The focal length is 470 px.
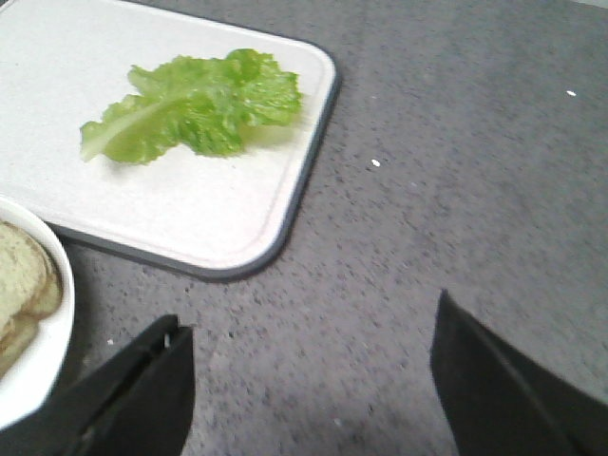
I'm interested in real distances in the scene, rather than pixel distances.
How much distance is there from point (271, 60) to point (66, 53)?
0.544ft

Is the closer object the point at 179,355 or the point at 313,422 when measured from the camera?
the point at 179,355

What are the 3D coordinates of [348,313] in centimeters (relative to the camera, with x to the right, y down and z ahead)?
(2.8, 5.6, 27.5)

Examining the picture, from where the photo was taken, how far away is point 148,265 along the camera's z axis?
28.3 centimetres

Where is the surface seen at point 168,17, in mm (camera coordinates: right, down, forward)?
(-119, -178, 422)

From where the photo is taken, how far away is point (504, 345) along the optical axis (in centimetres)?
9.2

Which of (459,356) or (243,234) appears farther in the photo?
(243,234)

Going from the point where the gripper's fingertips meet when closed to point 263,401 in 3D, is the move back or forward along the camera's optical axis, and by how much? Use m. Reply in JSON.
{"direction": "forward", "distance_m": 0.126}

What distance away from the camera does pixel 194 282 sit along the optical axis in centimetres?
27.9

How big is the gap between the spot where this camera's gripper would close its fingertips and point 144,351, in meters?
0.042

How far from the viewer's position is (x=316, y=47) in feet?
1.355

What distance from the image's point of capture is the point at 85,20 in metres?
0.409

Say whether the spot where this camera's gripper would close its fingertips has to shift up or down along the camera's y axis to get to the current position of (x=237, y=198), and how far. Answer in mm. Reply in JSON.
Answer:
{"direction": "up", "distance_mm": 45}

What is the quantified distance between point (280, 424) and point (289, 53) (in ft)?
0.974

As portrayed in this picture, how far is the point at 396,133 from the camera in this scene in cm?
36.6

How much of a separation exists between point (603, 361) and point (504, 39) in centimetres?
31.4

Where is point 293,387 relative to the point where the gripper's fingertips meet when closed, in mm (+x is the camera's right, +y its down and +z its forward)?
(-7, 58, 131)

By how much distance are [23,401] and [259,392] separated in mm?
114

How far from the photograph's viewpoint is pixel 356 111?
378 mm

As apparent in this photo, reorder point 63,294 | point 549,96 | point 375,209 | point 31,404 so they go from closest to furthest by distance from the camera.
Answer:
point 31,404 → point 63,294 → point 375,209 → point 549,96

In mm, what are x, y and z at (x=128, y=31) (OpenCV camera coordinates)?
(-148, -159, 405)

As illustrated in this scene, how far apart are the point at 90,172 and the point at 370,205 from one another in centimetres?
19.0

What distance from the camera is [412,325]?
0.274 meters

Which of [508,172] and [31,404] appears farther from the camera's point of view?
[508,172]

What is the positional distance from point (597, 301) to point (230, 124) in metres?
0.261

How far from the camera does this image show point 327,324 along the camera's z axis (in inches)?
10.63

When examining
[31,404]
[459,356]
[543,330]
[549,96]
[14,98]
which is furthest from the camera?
[549,96]
